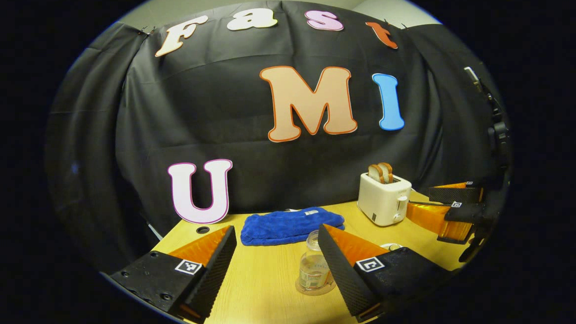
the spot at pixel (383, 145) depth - 60 cm
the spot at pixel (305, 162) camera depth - 59 cm
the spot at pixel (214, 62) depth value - 45 cm
